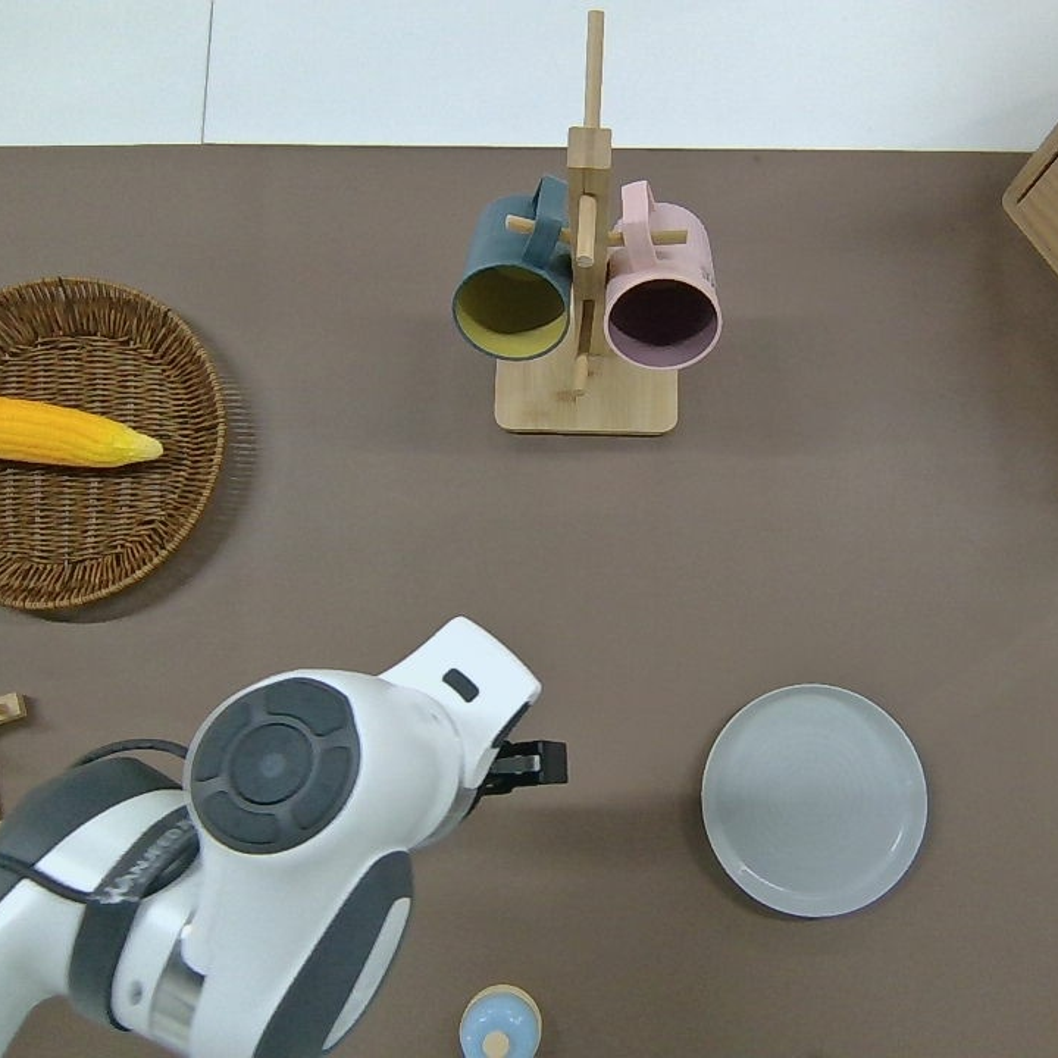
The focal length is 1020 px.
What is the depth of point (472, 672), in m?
0.554
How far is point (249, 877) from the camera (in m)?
0.396
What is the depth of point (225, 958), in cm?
40.8
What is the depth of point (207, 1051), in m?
0.415
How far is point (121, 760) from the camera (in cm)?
47.6
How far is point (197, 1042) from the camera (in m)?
0.416
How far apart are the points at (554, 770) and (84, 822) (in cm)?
28.9
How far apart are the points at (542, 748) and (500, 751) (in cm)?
2.8
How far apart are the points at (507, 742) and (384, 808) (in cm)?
25.5
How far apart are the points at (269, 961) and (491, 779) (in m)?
0.227
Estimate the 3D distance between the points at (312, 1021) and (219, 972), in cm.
4.3
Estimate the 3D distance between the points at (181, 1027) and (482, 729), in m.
0.191
